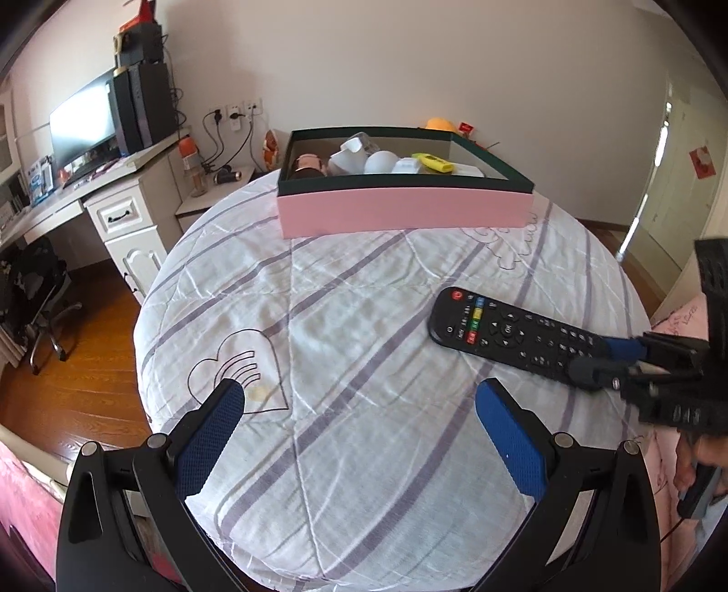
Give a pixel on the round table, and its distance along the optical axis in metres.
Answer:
[364, 455], 0.126 metres

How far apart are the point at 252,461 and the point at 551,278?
283 millimetres

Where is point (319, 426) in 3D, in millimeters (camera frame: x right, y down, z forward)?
(-21, 67, 138)

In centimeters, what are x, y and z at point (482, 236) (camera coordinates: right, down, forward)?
(13.2, -6.8, 27.1)

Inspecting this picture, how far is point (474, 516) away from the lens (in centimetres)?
9.9

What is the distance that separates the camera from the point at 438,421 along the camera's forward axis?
0.456 feet

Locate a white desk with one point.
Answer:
(108, 210)

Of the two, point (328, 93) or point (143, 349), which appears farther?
point (328, 93)

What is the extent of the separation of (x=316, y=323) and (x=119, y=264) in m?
1.163

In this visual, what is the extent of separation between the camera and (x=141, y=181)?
0.664 meters

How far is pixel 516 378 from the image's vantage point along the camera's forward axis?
15.5 centimetres

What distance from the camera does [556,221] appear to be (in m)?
0.311

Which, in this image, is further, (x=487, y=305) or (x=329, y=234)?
(x=329, y=234)

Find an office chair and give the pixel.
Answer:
(41, 291)

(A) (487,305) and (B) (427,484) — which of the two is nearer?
(B) (427,484)

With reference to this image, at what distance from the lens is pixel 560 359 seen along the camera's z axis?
152 mm

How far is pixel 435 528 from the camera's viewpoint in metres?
0.097

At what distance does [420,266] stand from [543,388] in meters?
0.139

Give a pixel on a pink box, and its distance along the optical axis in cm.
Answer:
(404, 211), 26.5 cm

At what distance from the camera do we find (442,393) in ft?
0.495

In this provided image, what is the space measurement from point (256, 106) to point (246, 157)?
10.47 inches
